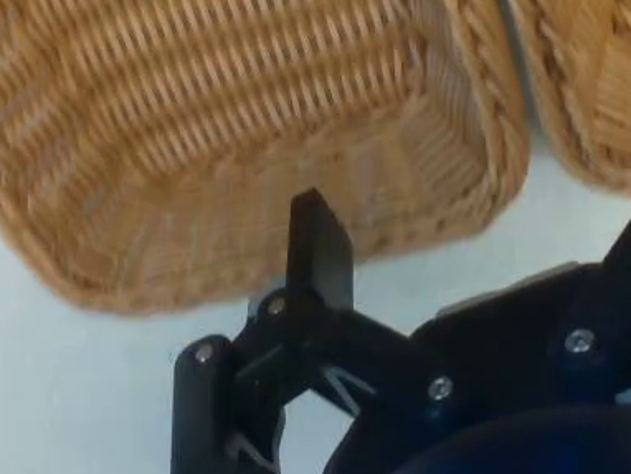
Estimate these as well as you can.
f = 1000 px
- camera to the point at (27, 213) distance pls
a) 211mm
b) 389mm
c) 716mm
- b) 389mm
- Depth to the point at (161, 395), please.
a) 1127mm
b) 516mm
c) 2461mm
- b) 516mm
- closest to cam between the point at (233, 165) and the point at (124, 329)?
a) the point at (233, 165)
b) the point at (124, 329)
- a) the point at (233, 165)
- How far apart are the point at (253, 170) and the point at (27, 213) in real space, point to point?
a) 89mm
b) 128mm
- a) 89mm
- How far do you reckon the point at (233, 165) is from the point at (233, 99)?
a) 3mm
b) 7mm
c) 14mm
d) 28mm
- d) 28mm
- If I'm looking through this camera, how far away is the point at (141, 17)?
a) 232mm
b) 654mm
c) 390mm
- c) 390mm
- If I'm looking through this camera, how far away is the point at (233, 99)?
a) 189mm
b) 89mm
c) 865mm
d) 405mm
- d) 405mm
